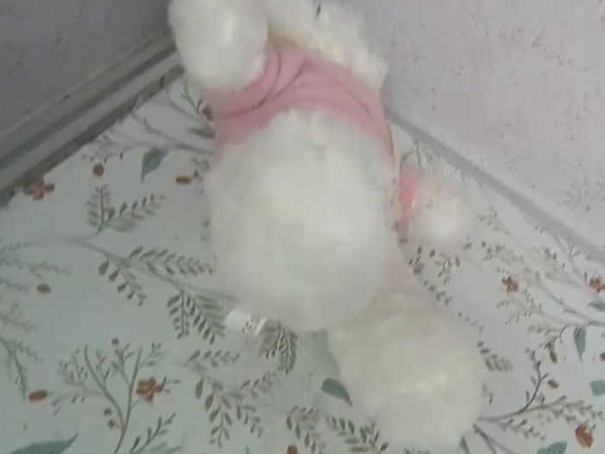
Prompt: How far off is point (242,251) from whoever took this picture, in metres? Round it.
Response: The depth of point (242,251) is 0.22 m.

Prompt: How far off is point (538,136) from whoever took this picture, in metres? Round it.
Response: The depth of point (538,136) is 0.50 m.

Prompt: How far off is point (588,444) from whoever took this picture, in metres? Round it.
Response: The depth of point (588,444) is 0.36 m.

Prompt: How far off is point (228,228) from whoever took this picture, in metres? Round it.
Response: The depth of point (228,228) is 0.23 m.

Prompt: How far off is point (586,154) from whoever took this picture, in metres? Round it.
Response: The depth of point (586,154) is 0.48 m.

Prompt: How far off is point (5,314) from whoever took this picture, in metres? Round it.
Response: The depth of point (5,314) is 0.36 m.

